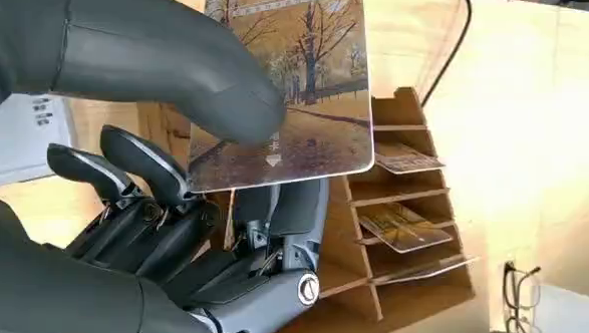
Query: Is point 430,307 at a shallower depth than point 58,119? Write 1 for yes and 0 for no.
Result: 0
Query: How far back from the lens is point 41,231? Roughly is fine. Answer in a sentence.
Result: The scene depth at point 41,231 is 27 centimeters.
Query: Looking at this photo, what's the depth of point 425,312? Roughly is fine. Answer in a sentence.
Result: The camera is separated from point 425,312 by 30 centimeters.
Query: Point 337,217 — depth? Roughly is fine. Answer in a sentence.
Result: In this image, the depth of point 337,217 is roughly 30 centimeters.
